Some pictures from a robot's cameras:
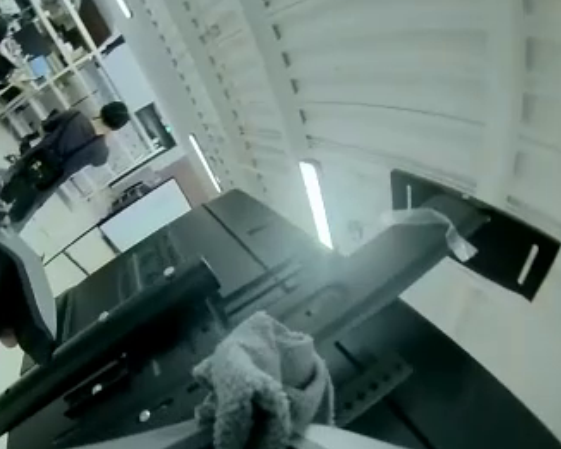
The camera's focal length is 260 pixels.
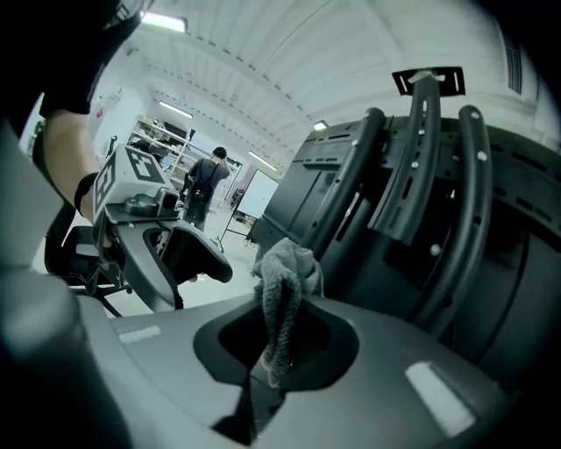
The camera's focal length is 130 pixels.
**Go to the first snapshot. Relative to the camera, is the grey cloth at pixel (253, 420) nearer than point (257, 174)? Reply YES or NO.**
YES

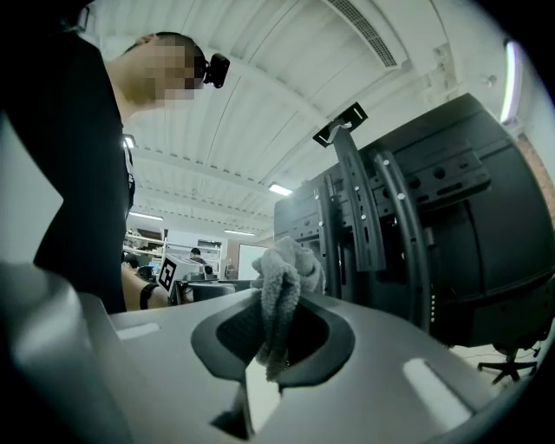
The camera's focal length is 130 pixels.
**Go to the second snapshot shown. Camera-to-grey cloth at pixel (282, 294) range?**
Its depth is about 0.3 feet.

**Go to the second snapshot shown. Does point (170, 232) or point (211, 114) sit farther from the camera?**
It would be point (211, 114).

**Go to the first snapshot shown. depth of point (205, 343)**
0.8 feet or so.

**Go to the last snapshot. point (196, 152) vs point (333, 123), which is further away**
Farther: point (196, 152)

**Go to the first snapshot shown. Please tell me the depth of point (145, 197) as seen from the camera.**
The camera is 7.8 feet from point (145, 197).

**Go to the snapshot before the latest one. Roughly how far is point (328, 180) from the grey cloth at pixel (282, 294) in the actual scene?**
1.4 feet

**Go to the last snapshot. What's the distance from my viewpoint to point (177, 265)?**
I'd say 0.6 feet.

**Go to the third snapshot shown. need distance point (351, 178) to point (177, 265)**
That's roughly 1.6 feet.

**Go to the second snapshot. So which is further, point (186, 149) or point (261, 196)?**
I think point (186, 149).

